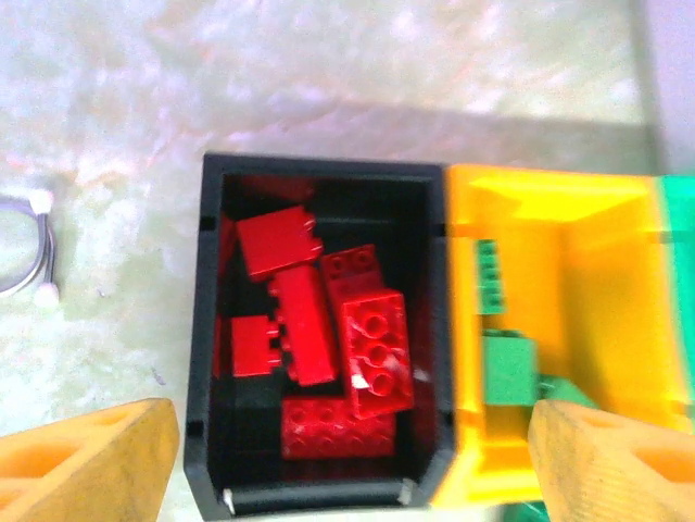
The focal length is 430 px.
(1) How far do I need to slide sideways to line up with the studs-up green brick at [507, 352]? Reply in plain English.
Solution: 3.6 inches to the right, roughly.
(2) the depth at the studs-up green brick at [507, 352]? Reply in plain English.
Solution: I'd say 9.8 inches.
